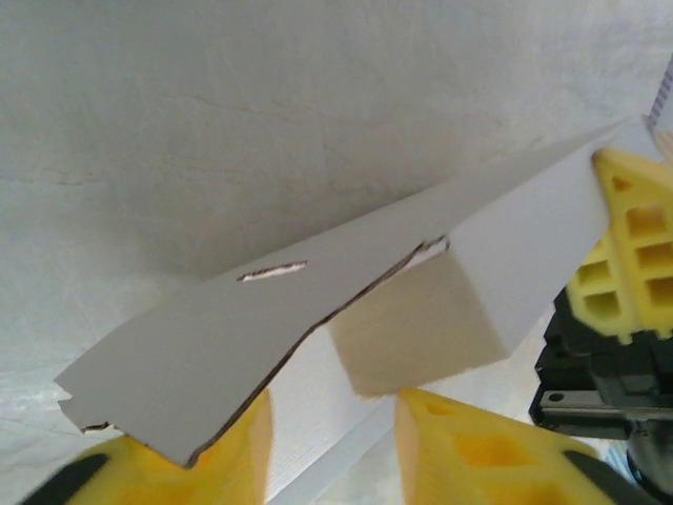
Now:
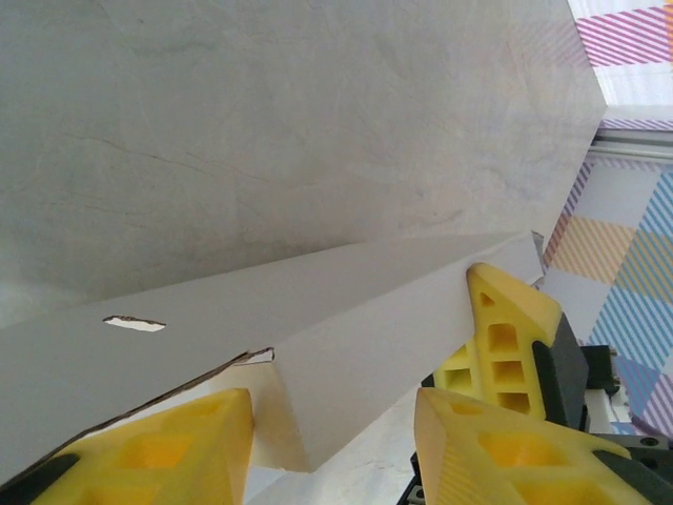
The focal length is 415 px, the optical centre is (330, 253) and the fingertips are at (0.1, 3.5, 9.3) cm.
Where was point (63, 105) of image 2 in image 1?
[157, 64]
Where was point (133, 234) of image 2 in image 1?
[232, 191]
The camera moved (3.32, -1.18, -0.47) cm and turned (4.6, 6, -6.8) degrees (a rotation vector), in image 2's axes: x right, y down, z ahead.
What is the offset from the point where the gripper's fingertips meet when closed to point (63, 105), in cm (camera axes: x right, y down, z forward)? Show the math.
Same point in image 1: (157, 64)
Lens distortion: small
Without the rotation = (157, 64) rotated by (-4.6, -6, 6.8) degrees = (133, 73)
Disparity in x = 133 - 63 = 70 px
Pixels from centre = 133 - 330 = -197 px
Depth = (focal length * move right - pixels from centre * move ahead) / disparity = (415 * 3.32 - (-197) * (-0.47)) / 70 = (1377.8 - 92.59) / 70 = 1285.21 / 70 = 18.4 cm
Right of the camera ~ -12.0 cm
Down from the camera ~ -6.7 cm
From the fingertips = (right, down, depth) - fingertips = (-12.0, -6.7, 18.4) - (0.1, 3.5, 9.3) = (-12.1, -10.2, 9.1) cm
If I closed now, would that point be between the fingertips? no
